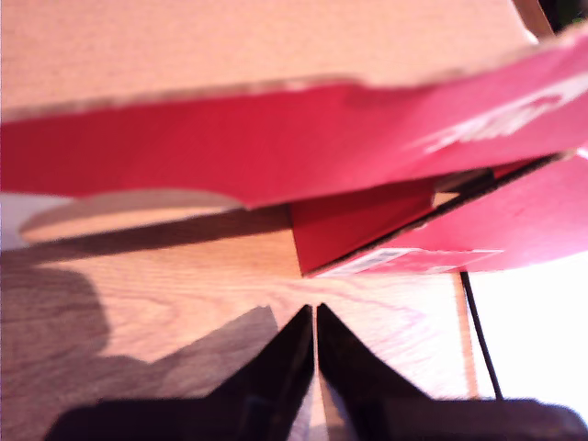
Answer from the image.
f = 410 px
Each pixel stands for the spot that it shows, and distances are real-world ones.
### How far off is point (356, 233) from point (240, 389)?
About 73 mm

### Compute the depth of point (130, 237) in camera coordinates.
About 144 mm

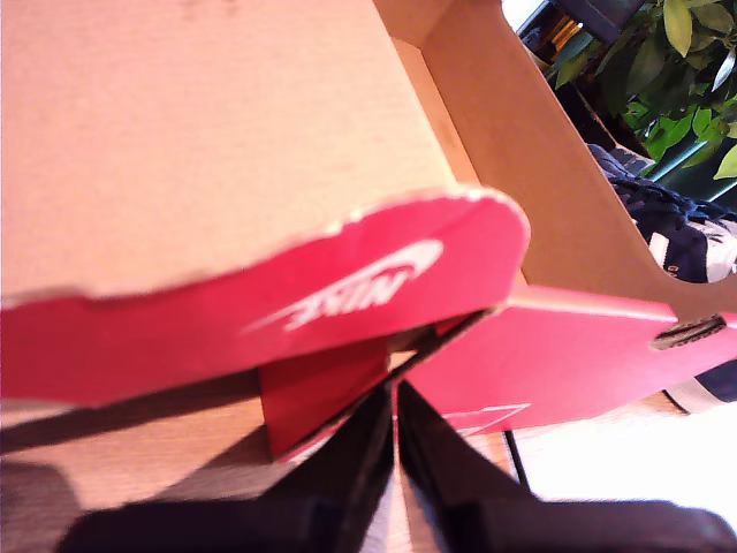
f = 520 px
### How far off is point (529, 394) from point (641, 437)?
About 193 mm

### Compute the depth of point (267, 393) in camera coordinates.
About 190 mm

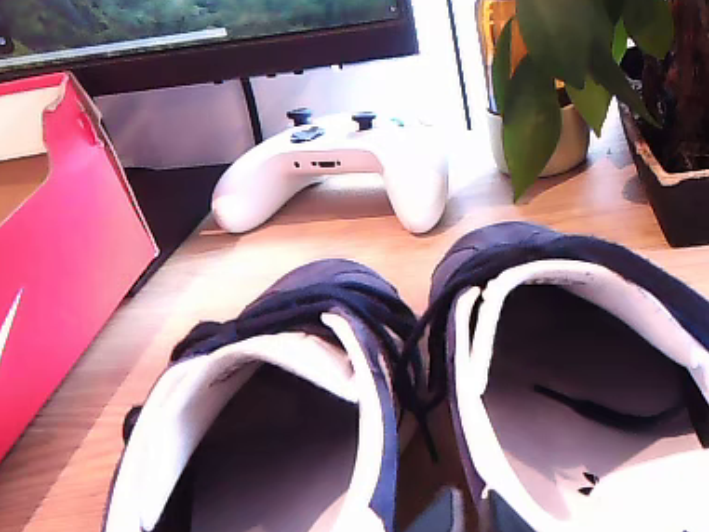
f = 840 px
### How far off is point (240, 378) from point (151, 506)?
About 57 mm

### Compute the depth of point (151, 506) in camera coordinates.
About 242 mm

